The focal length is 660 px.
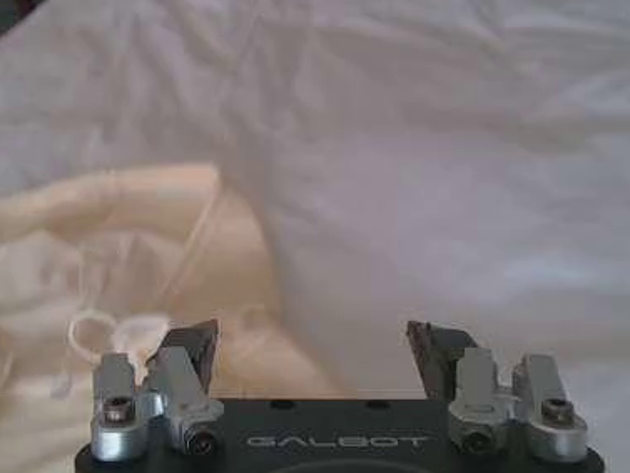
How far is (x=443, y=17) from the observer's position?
0.97m

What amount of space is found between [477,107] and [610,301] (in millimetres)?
303

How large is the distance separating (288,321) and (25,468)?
7.87 inches

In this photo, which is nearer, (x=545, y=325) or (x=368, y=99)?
(x=545, y=325)

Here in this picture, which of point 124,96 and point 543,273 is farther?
point 124,96

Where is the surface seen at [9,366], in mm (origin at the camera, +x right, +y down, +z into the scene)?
(-218, 93, 461)

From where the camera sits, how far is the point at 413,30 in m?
0.93

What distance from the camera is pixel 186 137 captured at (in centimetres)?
68.5

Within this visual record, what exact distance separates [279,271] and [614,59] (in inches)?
21.28

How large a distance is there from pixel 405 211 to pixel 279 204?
113mm

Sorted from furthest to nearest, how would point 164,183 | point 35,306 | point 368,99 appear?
point 368,99 → point 164,183 → point 35,306

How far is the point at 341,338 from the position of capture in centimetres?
48.0

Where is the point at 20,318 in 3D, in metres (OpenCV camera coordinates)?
(-0.227, 0.063, 0.498)

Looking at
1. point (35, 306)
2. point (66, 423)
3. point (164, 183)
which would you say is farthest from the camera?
point (164, 183)

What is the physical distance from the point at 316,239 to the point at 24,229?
26.7 cm

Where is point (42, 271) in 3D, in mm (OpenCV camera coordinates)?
(-223, 29, 527)

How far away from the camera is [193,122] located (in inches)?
27.96

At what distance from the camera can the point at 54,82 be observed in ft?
2.71

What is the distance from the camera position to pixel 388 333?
0.48 metres

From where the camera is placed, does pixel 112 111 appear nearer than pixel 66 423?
No

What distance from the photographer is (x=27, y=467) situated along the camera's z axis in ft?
1.33

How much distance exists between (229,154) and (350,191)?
13.3 centimetres

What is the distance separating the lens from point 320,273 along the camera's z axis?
21.02 inches
